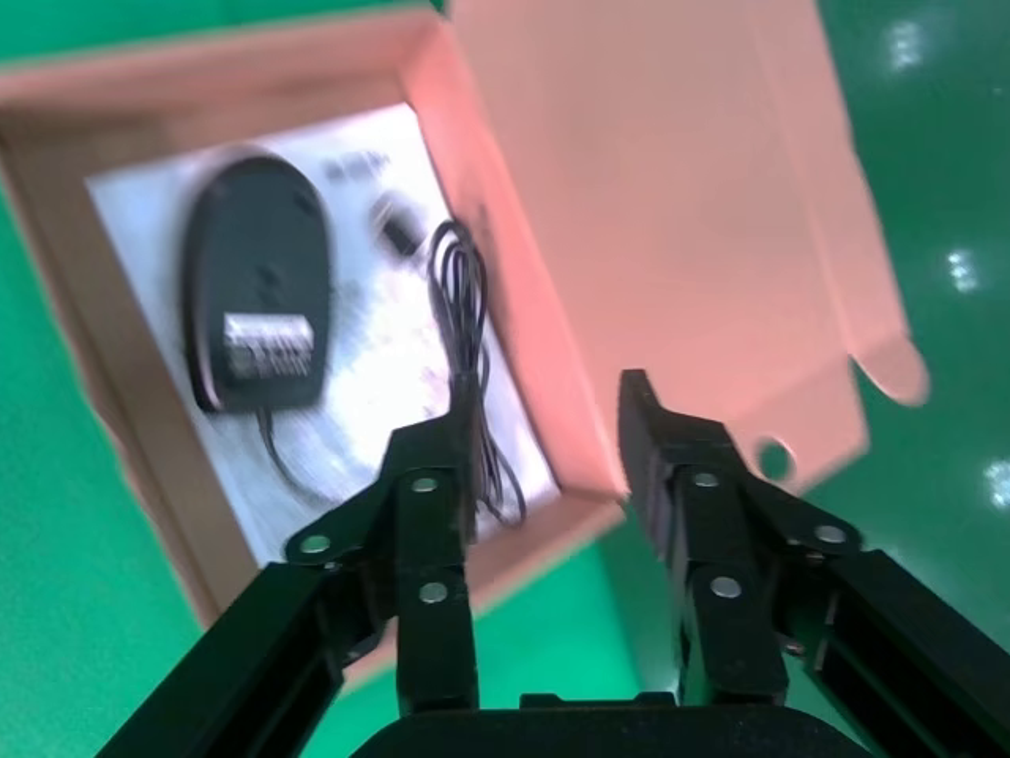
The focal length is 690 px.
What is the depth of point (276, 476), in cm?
30.7
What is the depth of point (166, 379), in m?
0.288
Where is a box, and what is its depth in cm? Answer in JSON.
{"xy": [108, 315], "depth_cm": 27.9}
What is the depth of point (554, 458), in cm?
36.6
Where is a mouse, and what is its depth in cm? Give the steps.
Pixel: (254, 281)
Edges: (257, 155), (257, 412)
Apparent size = 412 - 155 = 257 px
Actual size ≈ 11.1 cm
Distance = focal length · actual size / apparent size = 690 · 11.1 / 257 = 29.8 cm
